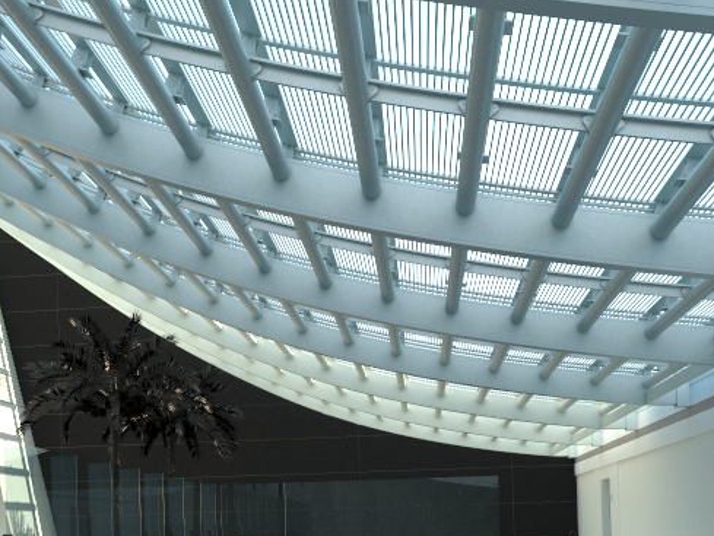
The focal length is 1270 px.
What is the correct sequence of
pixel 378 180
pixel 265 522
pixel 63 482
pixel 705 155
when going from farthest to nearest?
pixel 265 522
pixel 63 482
pixel 378 180
pixel 705 155

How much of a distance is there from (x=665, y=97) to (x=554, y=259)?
314 centimetres

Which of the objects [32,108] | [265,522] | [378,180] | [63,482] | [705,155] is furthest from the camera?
[265,522]

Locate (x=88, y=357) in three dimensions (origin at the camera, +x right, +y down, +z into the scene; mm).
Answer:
(-6906, 2232, 32545)

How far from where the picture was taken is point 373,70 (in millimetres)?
10966

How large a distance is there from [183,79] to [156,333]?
32.6 m

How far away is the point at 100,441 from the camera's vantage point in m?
44.2

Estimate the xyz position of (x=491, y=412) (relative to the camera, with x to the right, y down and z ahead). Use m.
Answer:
(3.24, 3.49, 31.11)

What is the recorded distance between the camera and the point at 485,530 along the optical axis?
41663 mm

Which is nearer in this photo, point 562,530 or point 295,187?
point 295,187

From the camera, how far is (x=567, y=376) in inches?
990

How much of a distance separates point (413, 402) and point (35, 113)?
61.3 feet

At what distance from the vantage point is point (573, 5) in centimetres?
732

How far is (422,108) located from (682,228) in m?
3.88

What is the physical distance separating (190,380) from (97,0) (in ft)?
78.0

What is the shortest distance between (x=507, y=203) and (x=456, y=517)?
29754mm

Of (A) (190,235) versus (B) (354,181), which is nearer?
(B) (354,181)

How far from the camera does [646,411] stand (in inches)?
1168

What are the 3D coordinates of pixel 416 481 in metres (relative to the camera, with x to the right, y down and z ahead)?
(2.02, 7.01, 42.09)

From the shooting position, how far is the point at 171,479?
34.0 m

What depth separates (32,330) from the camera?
45.1 metres

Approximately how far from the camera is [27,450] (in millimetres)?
21423

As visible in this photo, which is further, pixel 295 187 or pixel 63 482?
pixel 63 482
